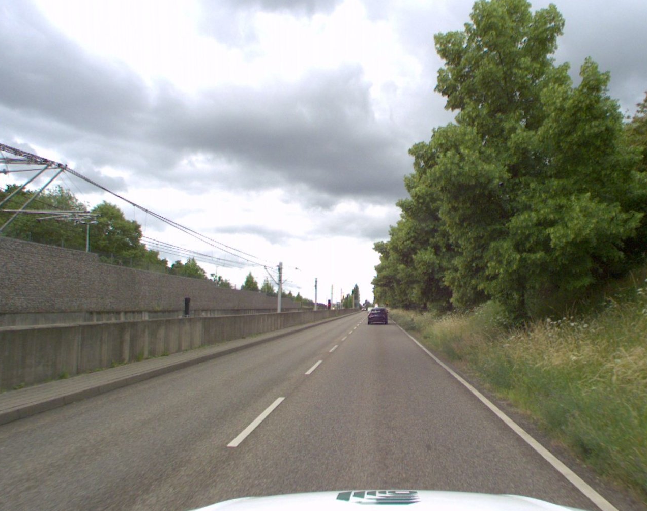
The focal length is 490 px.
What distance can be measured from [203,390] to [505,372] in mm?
5805

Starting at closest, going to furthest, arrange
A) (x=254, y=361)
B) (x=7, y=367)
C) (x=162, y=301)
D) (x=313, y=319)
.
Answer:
(x=7, y=367) < (x=254, y=361) < (x=162, y=301) < (x=313, y=319)

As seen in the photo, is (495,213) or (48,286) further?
(48,286)

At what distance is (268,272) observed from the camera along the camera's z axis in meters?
54.8

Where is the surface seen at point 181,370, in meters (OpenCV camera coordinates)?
(-3.48, 2.87, 12.56)

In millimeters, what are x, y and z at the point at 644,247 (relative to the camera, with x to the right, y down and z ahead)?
(10499, -262, 15228)

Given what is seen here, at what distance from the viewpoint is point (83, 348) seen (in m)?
10.7

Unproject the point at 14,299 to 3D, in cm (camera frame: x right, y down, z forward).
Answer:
(-1313, 196, 2256)

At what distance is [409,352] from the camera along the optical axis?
1605 cm

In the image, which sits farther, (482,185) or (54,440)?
(482,185)

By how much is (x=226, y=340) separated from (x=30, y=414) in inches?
496

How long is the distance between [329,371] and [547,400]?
6.63 metres

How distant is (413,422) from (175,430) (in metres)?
3.07

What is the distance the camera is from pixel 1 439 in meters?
6.17

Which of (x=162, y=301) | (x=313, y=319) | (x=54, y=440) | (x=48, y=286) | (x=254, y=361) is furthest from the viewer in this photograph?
(x=313, y=319)

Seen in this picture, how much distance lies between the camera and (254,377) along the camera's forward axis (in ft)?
36.4

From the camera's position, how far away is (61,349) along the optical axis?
32.7ft

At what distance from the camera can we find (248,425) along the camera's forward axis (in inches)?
251

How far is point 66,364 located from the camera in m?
10.1

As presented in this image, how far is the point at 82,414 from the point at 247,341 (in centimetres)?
1305

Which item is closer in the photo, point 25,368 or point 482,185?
point 25,368

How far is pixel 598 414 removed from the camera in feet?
13.7

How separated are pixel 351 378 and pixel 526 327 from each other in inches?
203
